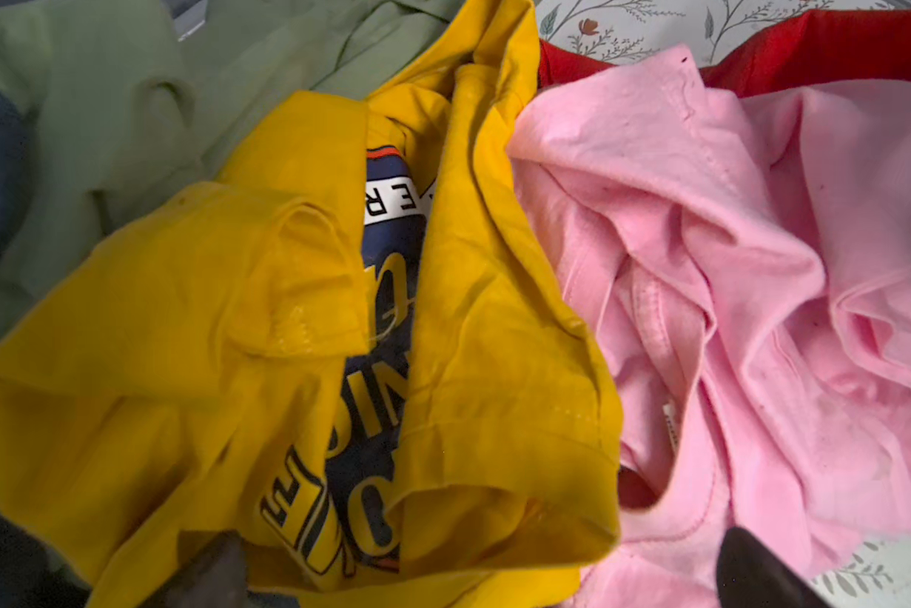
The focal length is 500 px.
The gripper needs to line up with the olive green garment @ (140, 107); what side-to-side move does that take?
About 8.5 centimeters left, I think.
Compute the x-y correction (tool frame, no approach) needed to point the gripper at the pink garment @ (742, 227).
About 8.9 centimeters right and 2.6 centimeters up.
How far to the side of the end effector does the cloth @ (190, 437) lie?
7.5 centimeters left, more or less.
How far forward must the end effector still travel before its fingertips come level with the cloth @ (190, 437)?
About 3.9 centimeters along the axis.
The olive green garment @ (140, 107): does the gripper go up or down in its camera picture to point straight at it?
Should be up.
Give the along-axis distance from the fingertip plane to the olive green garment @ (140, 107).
7.1 centimeters ahead.
